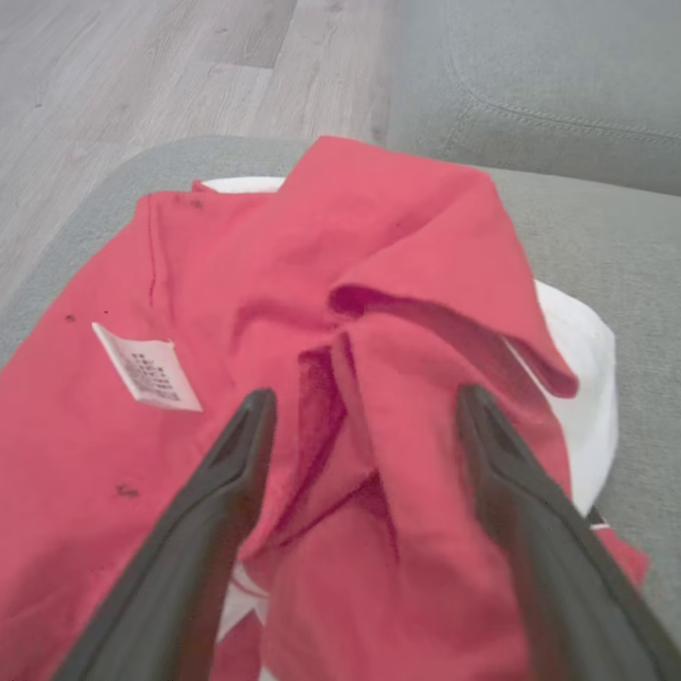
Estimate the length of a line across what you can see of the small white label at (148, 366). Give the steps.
Real size ≈ 1.8 cm
Edge pixels: (123, 381), (174, 352)
Apparent size = √((174 − 123)² + (381 − 352)²) = 59 px
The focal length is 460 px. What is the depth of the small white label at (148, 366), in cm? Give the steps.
Distance = focal length × real size ÷ apparent size = 460 × 1.8 ÷ 59 = 14.0 cm
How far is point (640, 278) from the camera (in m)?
0.25
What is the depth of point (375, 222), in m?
0.15
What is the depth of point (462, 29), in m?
0.47
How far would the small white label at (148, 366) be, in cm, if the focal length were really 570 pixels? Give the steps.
Distance = focal length × real size ÷ apparent size = 570 × 1.8 ÷ 59 = 17.4 cm
